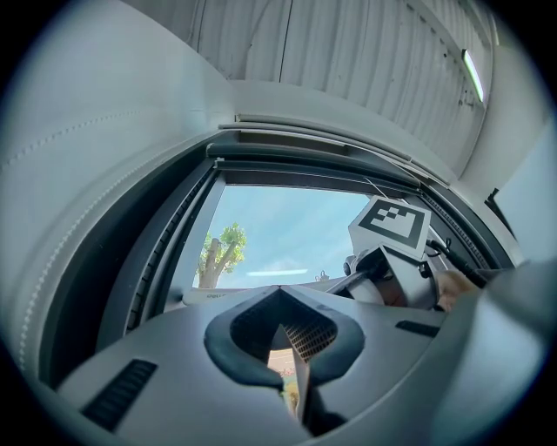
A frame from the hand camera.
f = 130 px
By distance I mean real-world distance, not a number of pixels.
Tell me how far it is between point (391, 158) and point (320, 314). About 803 millimetres.
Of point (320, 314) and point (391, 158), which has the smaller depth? Point (320, 314).
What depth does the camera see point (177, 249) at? About 134 millimetres.
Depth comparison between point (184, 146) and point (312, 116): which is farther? Point (312, 116).
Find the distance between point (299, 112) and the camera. About 796 millimetres.
